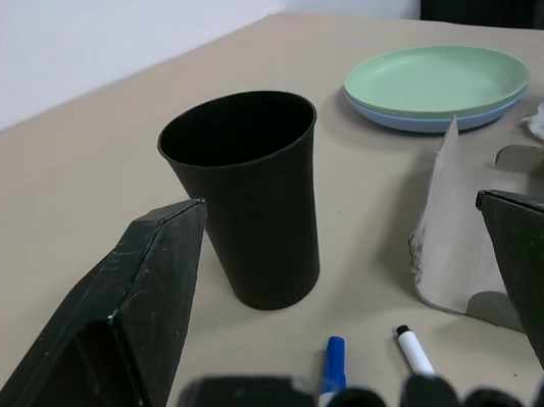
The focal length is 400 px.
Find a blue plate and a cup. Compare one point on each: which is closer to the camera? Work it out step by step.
Blue plate: pixel (418, 125), depth ≈ 35.7 cm
Cup: pixel (266, 167), depth ≈ 17.5 cm
Depths: 17.5 < 35.7
Closer to the camera: cup
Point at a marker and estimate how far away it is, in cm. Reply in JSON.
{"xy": [407, 338], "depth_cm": 20.1}
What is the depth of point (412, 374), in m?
0.19
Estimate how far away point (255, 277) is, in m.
0.22
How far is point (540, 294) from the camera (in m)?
0.08
